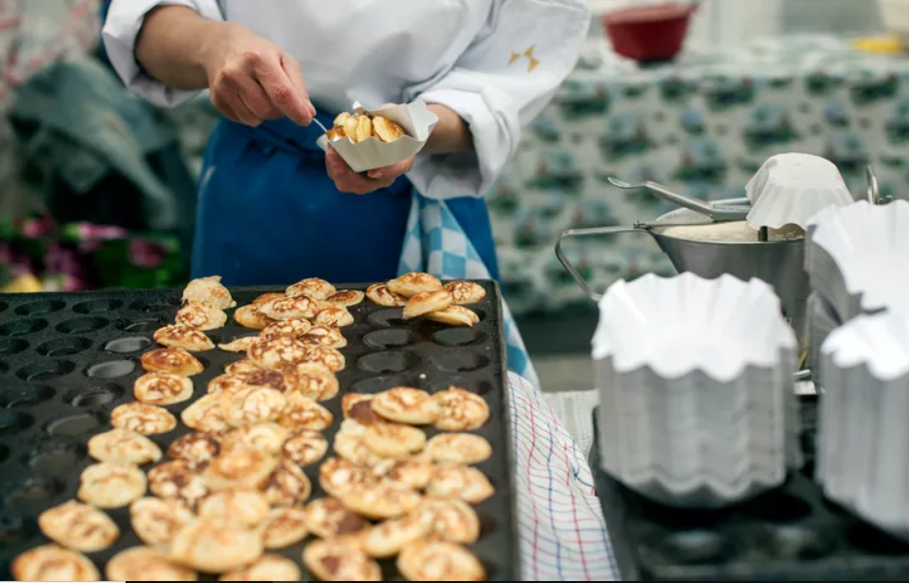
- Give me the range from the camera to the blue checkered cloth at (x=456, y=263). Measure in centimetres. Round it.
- Around 231 centimetres.
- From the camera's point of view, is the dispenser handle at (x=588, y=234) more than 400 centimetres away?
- No.
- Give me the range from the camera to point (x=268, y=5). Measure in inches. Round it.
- Around 88 inches.
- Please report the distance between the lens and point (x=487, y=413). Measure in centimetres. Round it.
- Around 168 centimetres.
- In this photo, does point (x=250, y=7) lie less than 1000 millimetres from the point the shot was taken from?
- No.
